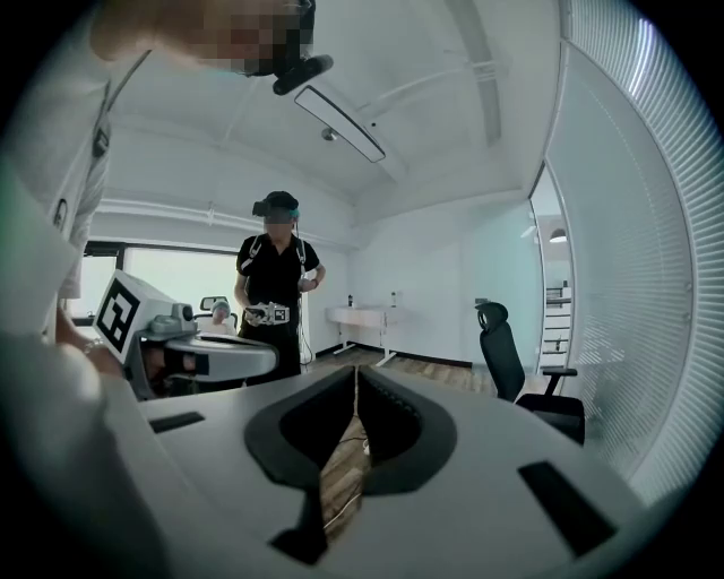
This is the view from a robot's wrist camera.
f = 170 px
distance from camera to point x=298, y=186? Tell me briefly. Answer: Point x=298, y=186 is at a depth of 2.61 metres.
For this image, is the camera closer to point x=319, y=228 or not, when compared with point x=253, y=179? Yes or no? Answer: No
Please report the distance between the lens and point x=363, y=224. Use a full sentence. Answer: Relative to the camera, point x=363, y=224 sits at a depth of 3.43 metres.
I'd like to know which is nearer the camera: point x=387, y=193 or point x=459, y=284. Use a full sentence. Answer: In the depth comparison of point x=387, y=193 and point x=459, y=284, the closer one is point x=459, y=284.
At what distance from the camera does point x=361, y=302 appear? Use a full sentence. Answer: From the look of it, point x=361, y=302 is 3.44 metres from the camera.
